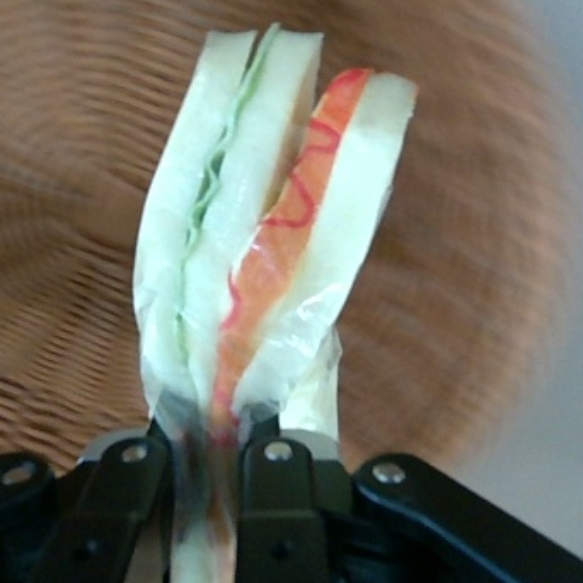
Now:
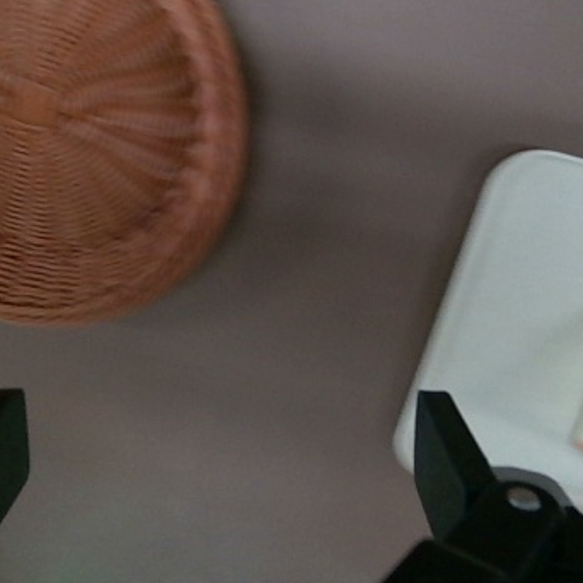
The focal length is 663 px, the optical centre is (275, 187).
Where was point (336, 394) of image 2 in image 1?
out of view
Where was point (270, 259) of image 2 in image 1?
hidden
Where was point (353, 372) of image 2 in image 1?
out of view
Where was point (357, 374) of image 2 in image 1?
out of view
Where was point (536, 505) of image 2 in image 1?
on the gripper
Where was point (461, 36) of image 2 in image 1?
out of view
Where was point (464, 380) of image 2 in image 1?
out of view
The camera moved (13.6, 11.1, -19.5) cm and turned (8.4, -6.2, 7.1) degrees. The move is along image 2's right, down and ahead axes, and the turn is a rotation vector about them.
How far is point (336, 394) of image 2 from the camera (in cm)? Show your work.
Match in image 1: out of view, so can't triangulate
Depth by eye ≈ 49.9 cm
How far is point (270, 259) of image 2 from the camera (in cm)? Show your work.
Match in image 1: hidden, so can't triangulate
Depth by eye ≈ 47.3 cm
